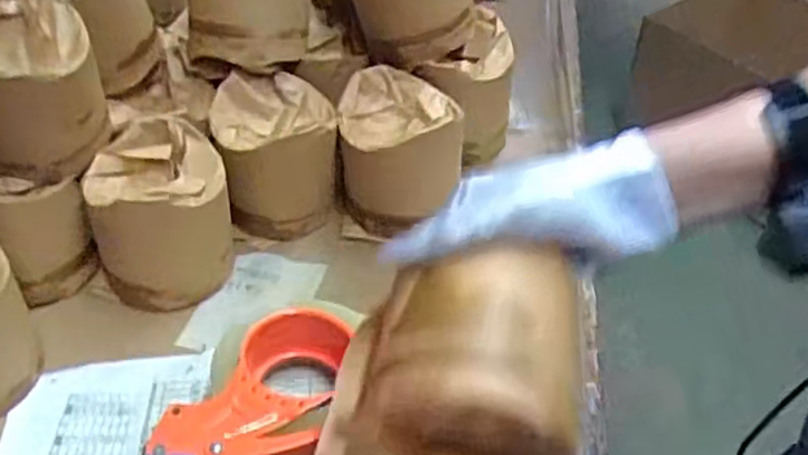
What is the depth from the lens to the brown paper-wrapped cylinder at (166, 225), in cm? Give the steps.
Edge pixels: (156, 115), (156, 311)
Actual span across the view ~ 15.6 cm
Span in the image = 311 - 115 = 196 px
Focal length ~ 770 px
Distance from the camera = focal length * actual span / span in the image = 770 * 15.6 / 196 = 61.3 cm
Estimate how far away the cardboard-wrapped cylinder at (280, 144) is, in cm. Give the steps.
Edge pixels: (277, 72), (276, 239)
Actual span across the view ~ 14.5 cm
Span in the image = sqrt((277 - 276)**2 + (239 - 72)**2) = 167 px
Distance from the camera = focal length * actual span / span in the image = 770 * 14.5 / 167 = 66.9 cm
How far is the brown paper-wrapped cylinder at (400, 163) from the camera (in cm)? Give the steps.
Edge pixels: (383, 64), (383, 240)
Actual span across the view ~ 15.3 cm
Span in the image = 240 - 64 = 176 px
Distance from the camera = focal length * actual span / span in the image = 770 * 15.3 / 176 = 66.9 cm
